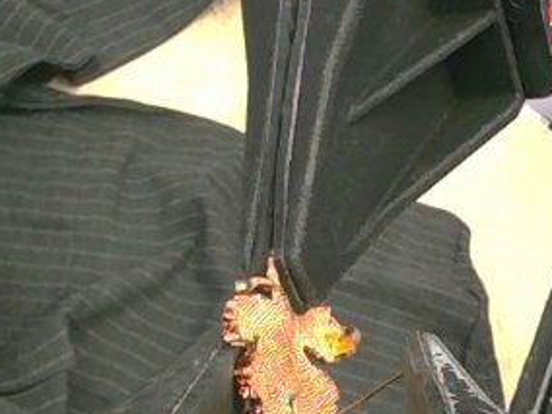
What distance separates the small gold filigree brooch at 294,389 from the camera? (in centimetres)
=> Maybe 14 cm.
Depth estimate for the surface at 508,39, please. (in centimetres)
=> Its depth is about 19 cm.
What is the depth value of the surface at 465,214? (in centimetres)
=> 68 cm or so.
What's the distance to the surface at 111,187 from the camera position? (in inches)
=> Depth: 22 in.
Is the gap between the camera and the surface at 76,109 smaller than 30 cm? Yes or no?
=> no
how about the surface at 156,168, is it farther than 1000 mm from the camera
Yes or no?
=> no
